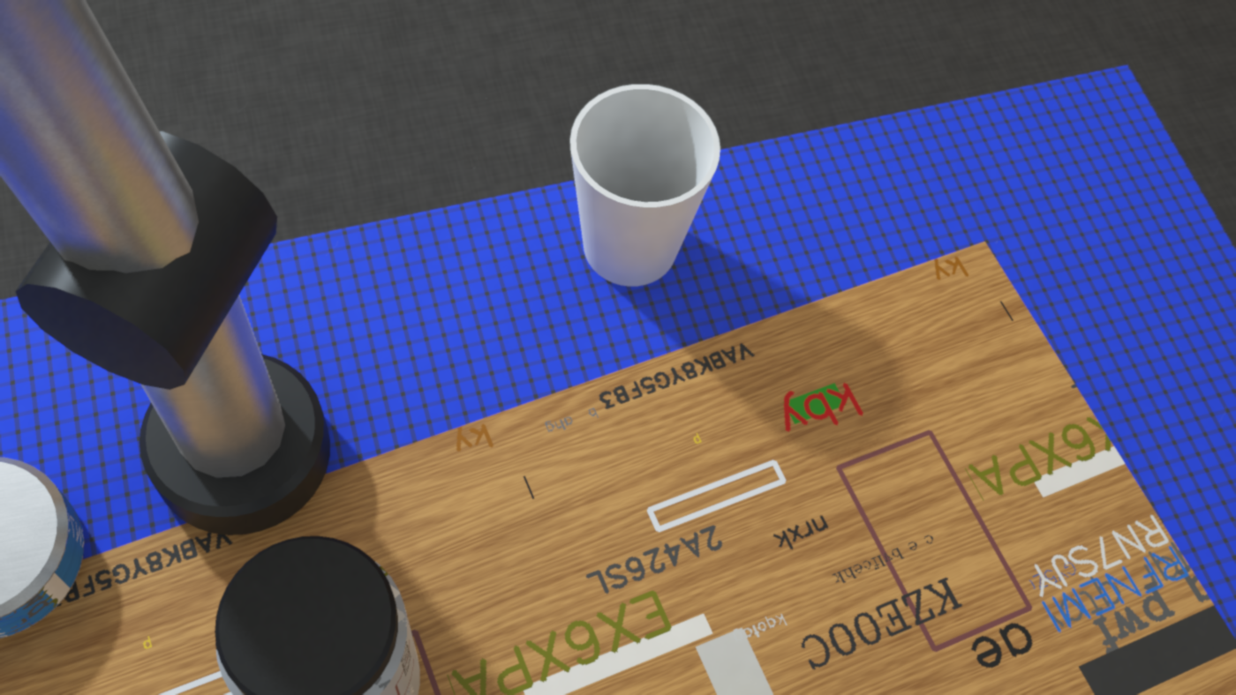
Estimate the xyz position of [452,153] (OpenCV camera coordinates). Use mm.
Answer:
(-200, -235, 1597)

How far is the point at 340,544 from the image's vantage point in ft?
1.832

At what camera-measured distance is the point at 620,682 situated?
2.147 ft

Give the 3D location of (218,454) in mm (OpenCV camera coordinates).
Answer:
(-189, 51, 627)

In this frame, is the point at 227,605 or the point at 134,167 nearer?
the point at 134,167

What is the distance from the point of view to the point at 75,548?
64.8 cm

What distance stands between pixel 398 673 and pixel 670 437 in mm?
217

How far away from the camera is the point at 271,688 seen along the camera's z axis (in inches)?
20.84

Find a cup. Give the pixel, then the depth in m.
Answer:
(641,166), 0.750 m

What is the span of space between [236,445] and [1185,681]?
1.603 ft

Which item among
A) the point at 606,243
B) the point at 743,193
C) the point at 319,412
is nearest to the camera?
the point at 319,412

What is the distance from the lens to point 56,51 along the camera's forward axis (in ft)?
1.303

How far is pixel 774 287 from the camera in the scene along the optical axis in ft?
2.514

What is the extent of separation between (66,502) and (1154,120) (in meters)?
0.680

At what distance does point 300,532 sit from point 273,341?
0.113 metres

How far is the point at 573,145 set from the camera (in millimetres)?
680

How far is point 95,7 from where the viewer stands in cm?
166.0

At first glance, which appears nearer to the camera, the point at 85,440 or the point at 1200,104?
the point at 85,440
